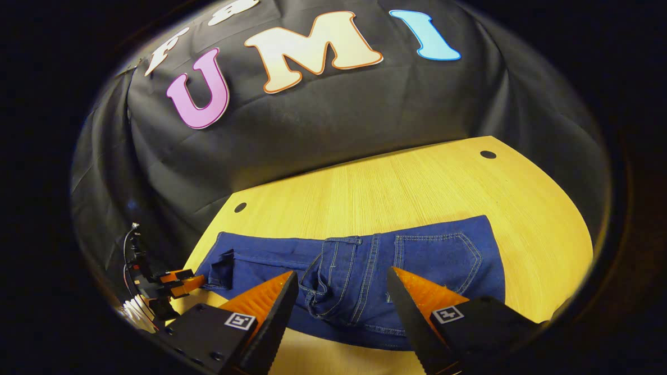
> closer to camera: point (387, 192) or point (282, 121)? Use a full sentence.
Comparing point (387, 192) and point (282, 121), the smaller distance from the camera belongs to point (387, 192).
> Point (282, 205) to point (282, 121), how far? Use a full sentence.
Taking depth into account, point (282, 205) and point (282, 121) are 303 mm apart.
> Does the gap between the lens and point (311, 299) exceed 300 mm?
no
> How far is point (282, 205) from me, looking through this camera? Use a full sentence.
From the lens, point (282, 205) is about 531 mm away.
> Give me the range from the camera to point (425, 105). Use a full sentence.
Relative to the camera, point (425, 105) sits at a depth of 469 mm.
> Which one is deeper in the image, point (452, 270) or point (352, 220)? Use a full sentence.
Between point (452, 270) and point (352, 220), the one that lies farther from the camera is point (352, 220).
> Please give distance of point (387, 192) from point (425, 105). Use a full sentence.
The distance of point (387, 192) from point (425, 105) is about 356 mm.
